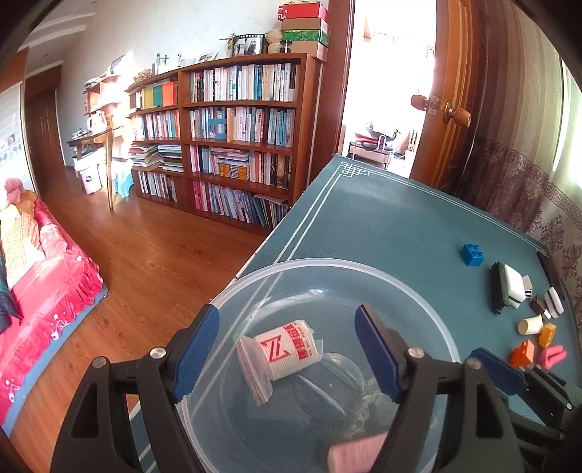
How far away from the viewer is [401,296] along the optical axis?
187 millimetres

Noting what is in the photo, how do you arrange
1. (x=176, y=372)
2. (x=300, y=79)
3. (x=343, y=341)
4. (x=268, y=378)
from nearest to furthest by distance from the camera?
(x=176, y=372), (x=268, y=378), (x=343, y=341), (x=300, y=79)

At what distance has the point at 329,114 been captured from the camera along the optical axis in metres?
1.029

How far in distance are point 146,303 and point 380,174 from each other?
1.137 meters

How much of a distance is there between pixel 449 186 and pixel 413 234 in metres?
0.730

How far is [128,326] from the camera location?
32.39 inches

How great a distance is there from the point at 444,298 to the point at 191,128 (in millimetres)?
1529

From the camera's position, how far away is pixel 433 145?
1.463ft

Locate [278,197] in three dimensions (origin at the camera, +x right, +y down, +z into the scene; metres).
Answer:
(-0.046, -0.291, 1.248)

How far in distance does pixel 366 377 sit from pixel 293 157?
3.472 ft

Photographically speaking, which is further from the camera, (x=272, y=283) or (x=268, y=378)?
(x=272, y=283)

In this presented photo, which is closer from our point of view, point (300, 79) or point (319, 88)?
point (300, 79)

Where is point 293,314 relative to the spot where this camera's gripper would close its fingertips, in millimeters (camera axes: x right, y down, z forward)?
(6, 25, 67)

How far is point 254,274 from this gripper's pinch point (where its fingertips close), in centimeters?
6.5

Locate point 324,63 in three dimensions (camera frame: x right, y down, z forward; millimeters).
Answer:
(194, -962, 850)

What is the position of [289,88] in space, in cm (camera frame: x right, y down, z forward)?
(1.4, -77.8, 88.5)

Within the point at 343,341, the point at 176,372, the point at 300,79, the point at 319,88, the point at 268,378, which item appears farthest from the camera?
the point at 319,88

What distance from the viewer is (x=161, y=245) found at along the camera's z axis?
50.76 inches

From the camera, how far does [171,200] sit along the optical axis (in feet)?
5.348

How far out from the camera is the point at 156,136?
133.7 cm

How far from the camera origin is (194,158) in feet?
4.341

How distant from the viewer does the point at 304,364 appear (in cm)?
13.8

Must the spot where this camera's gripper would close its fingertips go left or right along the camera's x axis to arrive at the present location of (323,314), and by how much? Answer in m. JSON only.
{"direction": "right", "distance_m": 0.034}

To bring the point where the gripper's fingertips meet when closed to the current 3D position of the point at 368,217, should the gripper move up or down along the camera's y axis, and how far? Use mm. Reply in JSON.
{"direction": "up", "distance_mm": 84}

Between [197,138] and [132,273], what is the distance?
93.0cm

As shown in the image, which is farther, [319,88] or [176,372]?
[319,88]

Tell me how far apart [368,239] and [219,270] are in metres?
1.012
